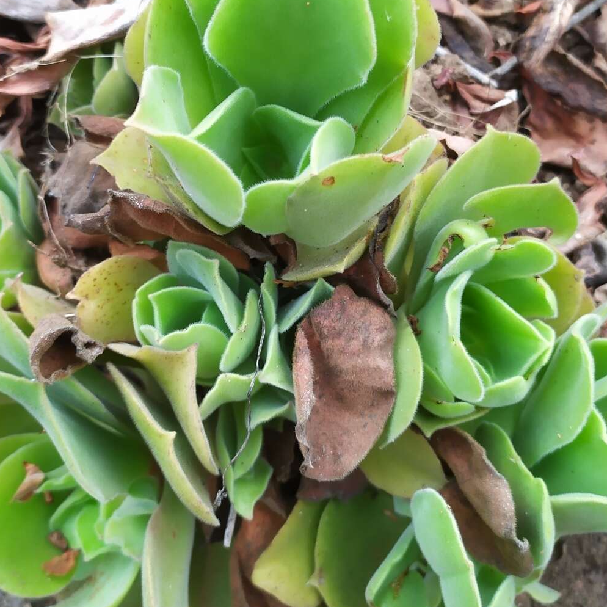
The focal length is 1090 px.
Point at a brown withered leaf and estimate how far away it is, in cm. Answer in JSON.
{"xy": [341, 382], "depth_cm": 36.1}
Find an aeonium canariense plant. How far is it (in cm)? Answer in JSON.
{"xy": [291, 364], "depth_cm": 36.6}
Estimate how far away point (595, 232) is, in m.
0.486
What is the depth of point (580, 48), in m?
0.519
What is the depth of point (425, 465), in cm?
38.7
